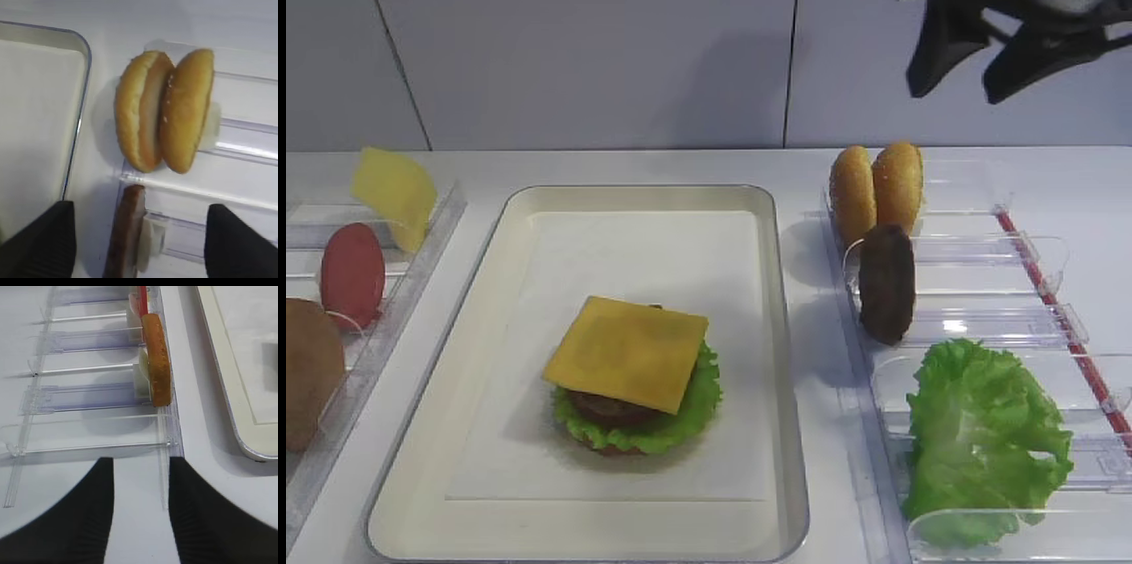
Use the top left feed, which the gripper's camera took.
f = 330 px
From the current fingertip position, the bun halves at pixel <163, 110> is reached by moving 1cm to the right, 1cm up and 12cm forward.
